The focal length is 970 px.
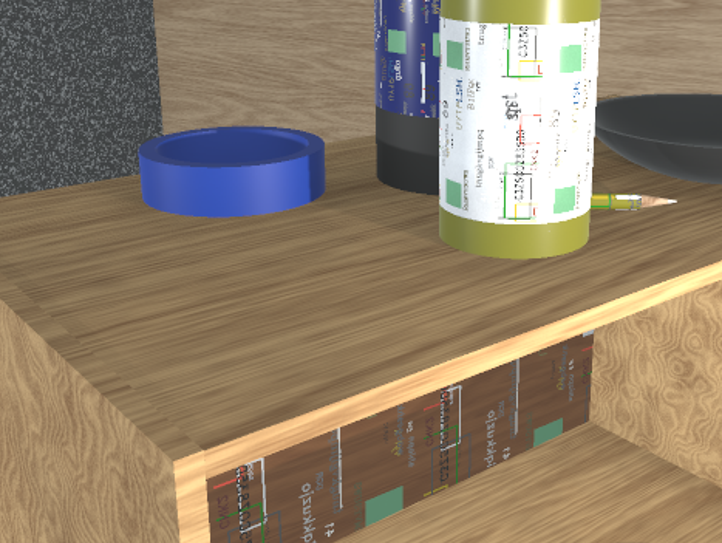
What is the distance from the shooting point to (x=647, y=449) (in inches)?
31.49

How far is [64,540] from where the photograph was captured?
368 millimetres

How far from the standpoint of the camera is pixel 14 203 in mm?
491

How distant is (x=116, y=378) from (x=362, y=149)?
12.19 inches

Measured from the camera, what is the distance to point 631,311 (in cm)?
36.4

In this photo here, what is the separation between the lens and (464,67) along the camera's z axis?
383 millimetres

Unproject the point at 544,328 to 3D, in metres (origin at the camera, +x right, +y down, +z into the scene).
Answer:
(0.064, 0.020, 0.336)

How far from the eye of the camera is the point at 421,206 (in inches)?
18.64

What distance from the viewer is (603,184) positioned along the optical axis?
505mm

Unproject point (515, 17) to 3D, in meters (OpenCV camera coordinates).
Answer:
(0.059, -0.098, 0.366)

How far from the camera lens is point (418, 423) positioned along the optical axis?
125.9 cm

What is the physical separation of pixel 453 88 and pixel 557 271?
0.280 ft
